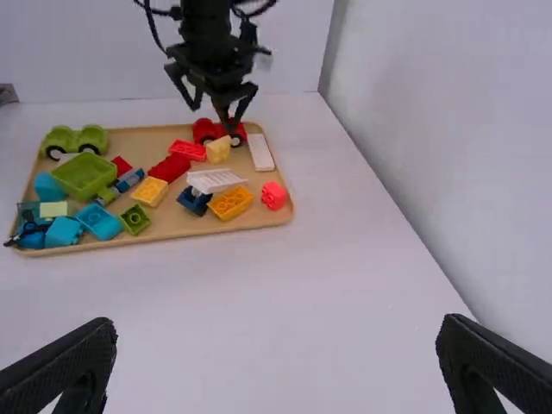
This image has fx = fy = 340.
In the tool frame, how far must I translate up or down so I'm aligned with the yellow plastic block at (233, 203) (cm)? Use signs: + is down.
13.0
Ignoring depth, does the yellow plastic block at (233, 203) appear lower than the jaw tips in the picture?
nope
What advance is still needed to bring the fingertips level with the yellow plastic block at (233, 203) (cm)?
37.4
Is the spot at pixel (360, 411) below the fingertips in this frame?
yep
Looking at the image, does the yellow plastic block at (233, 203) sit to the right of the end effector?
nope
